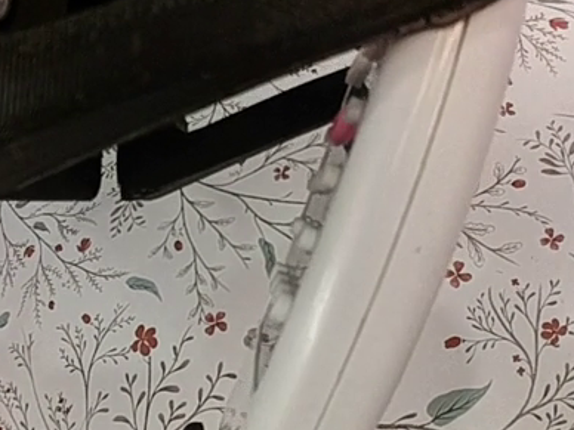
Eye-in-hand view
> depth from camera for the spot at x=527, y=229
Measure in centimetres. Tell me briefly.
Somewhere near 25 cm.
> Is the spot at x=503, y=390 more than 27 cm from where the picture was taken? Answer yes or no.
No
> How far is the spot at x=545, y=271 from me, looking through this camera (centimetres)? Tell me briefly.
The spot at x=545, y=271 sits about 23 cm away.
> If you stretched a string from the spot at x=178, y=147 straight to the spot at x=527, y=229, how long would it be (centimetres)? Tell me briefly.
I'd say 20 cm.
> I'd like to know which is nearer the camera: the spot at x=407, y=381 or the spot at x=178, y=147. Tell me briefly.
The spot at x=178, y=147 sits closer.
